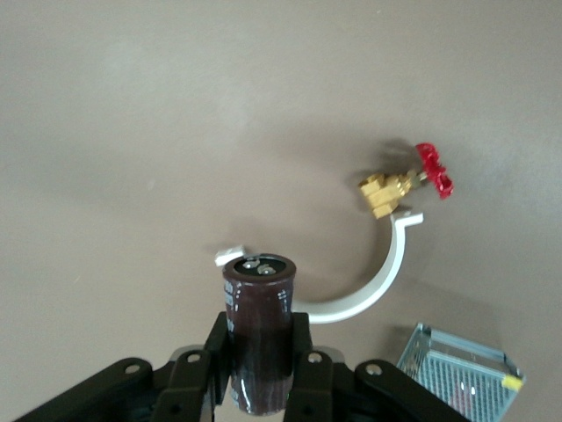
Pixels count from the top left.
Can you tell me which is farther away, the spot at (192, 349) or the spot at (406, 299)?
spot at (406, 299)
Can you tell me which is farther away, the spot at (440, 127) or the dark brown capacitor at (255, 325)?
spot at (440, 127)
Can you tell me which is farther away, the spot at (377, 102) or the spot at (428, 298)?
spot at (428, 298)
